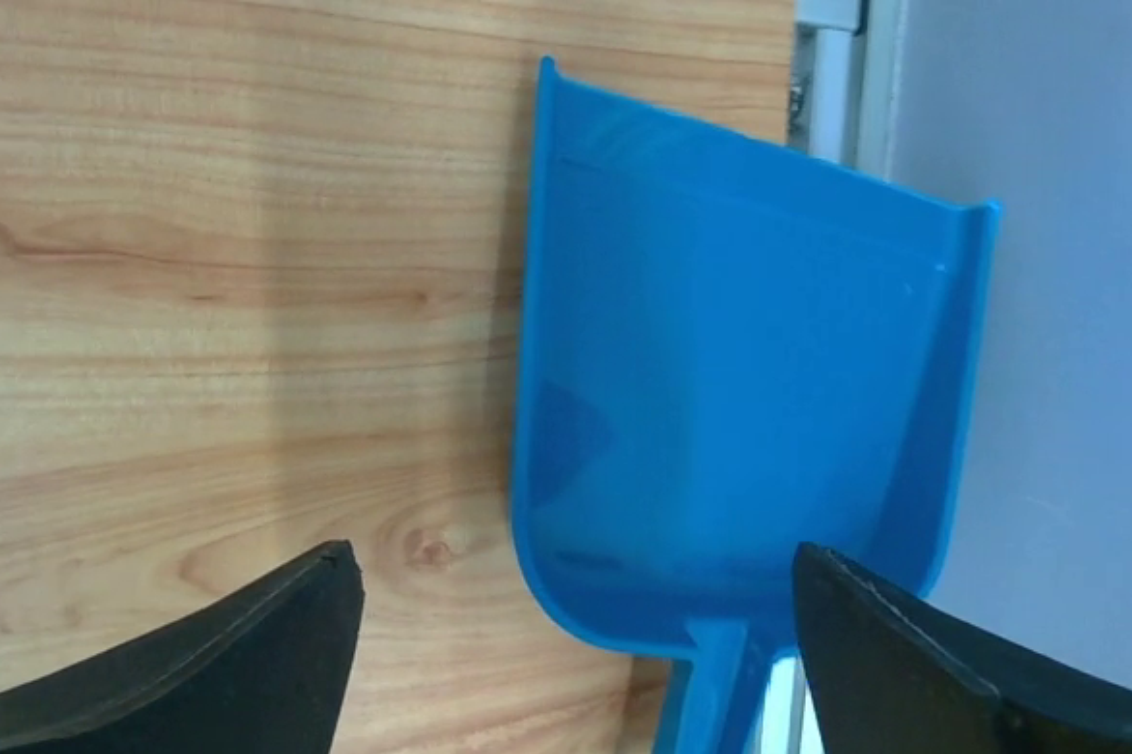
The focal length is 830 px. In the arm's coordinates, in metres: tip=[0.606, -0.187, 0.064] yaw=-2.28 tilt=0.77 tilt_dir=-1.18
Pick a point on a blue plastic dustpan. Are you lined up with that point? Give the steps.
Blue plastic dustpan: at (750, 318)
Going straight down, the gripper lands at: (511, 528)
Gap right in the image ≈ 0.063 m
Gap up in the image ≈ 0.040 m
Image right, in the arm's axes = (cos(yaw), sin(yaw)) = (cos(-2.28), sin(-2.28)) = (-0.651, -0.759)
Image up, in the arm's axes = (-sin(yaw), cos(yaw)) = (0.759, -0.651)
Move = gap right · image right + gap up · image up = 0.063 · (-0.651, -0.759) + 0.040 · (0.759, -0.651) = (-0.011, -0.074) m
New position = tip + move = (0.606, -0.187) + (-0.011, -0.074) = (0.595, -0.261) m
Length of the move = √((-0.011)² + (-0.074)²) = 0.075 m
Lined up (within 0.02 m)? 0.075 ≥ 0.02, so no
